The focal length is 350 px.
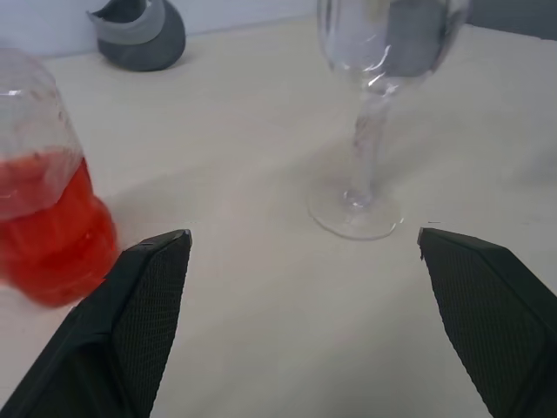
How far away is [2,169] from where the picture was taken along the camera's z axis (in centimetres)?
13.6

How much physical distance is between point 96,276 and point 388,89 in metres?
0.189

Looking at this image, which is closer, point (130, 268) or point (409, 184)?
point (130, 268)

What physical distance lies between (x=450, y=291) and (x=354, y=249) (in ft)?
0.448

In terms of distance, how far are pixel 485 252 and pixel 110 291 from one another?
0.256 ft

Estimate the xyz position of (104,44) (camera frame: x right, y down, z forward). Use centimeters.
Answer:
(-25.0, -23.7, 48.8)

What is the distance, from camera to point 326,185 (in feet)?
0.901

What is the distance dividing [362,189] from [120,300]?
20.2cm

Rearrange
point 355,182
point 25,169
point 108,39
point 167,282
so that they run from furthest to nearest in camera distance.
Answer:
point 108,39 > point 355,182 > point 25,169 > point 167,282

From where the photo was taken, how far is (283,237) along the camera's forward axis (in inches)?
9.09

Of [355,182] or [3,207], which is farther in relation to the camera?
[355,182]

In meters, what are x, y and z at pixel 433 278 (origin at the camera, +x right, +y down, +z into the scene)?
(0.043, 0.019, 0.095)

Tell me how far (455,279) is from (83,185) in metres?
0.169

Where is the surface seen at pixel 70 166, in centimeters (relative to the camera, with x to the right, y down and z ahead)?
(-9.9, -2.0, 16.2)

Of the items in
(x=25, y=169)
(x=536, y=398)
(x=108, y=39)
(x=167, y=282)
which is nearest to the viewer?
(x=536, y=398)

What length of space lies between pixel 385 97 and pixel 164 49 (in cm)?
37.4

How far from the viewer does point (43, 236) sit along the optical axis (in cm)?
15.8

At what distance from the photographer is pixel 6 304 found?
195 millimetres

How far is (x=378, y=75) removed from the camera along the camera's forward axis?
17.7 cm

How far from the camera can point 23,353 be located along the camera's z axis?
173mm

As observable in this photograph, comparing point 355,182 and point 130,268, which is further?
point 355,182

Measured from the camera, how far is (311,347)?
0.553 ft

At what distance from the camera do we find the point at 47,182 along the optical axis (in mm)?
150
